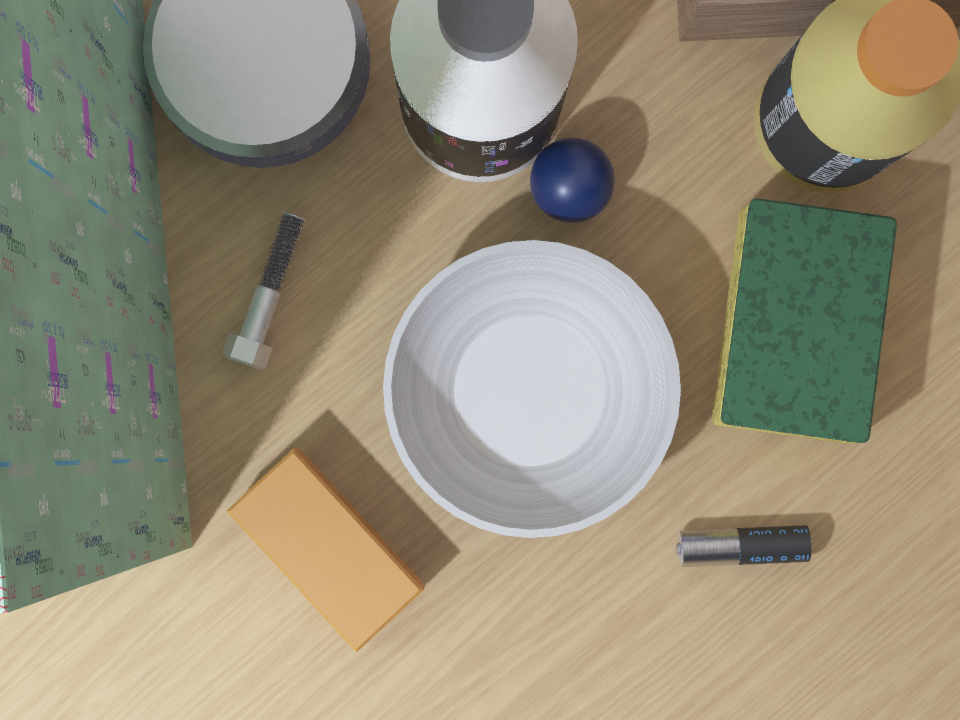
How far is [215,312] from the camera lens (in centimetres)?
74.0

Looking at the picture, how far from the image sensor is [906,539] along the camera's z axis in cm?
73.8

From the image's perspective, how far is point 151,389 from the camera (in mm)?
673

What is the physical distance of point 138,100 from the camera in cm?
70.9

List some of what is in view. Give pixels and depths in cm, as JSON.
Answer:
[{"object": "ball", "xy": [572, 180], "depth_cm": 71.1}, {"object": "battery", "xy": [744, 546], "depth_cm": 72.3}]

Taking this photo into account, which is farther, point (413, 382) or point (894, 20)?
point (413, 382)

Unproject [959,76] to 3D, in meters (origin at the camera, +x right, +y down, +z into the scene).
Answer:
(0.164, -0.097, 0.642)

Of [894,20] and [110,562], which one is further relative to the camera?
[894,20]

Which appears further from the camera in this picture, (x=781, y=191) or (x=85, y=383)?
(x=781, y=191)

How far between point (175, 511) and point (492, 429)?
0.415 ft

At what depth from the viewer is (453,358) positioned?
73.4cm

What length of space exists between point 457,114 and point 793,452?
211 mm

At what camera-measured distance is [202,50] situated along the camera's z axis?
71.0cm

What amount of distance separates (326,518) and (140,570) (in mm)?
82

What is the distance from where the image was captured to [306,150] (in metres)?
0.724

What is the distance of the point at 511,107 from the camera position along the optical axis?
621mm

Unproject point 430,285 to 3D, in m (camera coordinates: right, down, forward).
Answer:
(-0.019, -0.028, 0.705)

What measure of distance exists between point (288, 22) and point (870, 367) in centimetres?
25.5
